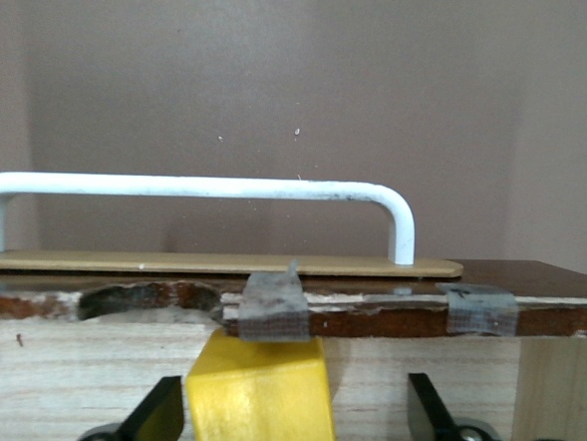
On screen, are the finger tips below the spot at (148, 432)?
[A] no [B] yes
[A] no
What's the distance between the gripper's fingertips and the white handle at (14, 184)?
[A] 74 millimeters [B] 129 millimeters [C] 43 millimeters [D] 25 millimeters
[B] 129 millimeters
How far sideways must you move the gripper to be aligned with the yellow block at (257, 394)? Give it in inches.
left by 0.4 inches
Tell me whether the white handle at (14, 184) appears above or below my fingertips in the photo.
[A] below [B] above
[B] above
